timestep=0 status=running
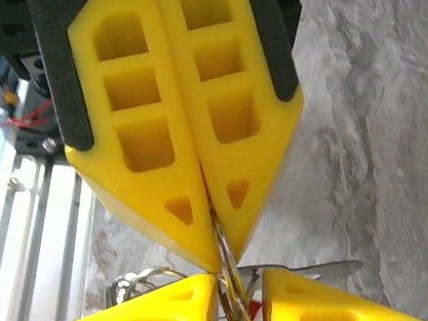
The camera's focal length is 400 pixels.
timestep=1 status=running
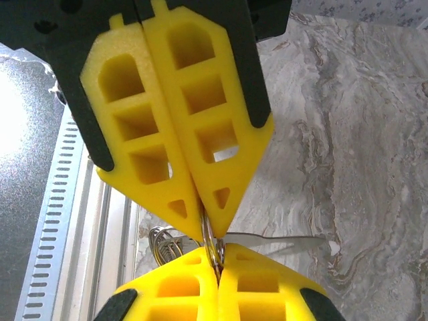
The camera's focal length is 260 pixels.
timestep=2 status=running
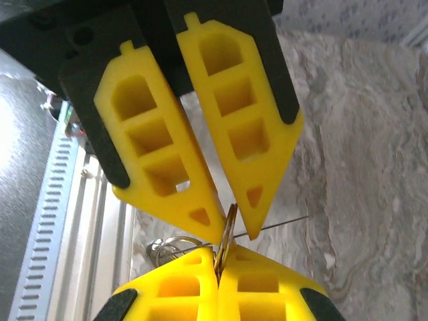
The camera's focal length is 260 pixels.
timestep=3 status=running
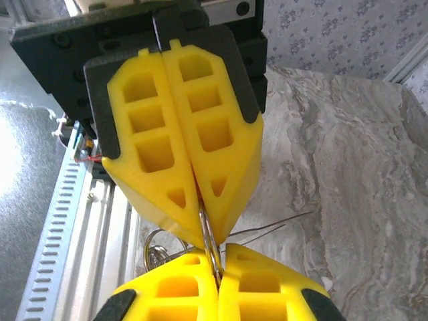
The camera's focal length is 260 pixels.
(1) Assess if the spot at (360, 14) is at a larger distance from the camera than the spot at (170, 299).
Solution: yes
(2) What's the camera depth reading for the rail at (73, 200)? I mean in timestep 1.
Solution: Estimated at 36.3 centimeters.
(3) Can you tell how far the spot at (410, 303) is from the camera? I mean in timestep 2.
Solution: 38.7 centimeters, roughly.
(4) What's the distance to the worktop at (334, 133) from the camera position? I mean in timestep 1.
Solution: Around 48.0 centimeters.
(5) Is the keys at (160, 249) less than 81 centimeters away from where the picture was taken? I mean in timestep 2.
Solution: yes
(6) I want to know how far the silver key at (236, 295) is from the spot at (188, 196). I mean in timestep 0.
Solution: About 2.5 centimeters.
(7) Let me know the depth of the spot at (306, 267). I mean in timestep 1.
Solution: It's about 37.6 centimeters away.
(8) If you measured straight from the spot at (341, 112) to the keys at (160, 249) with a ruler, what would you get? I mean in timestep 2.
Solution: I get 44.1 centimeters.
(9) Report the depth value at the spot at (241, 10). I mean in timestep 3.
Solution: The camera is 11.5 centimeters from the spot at (241, 10).
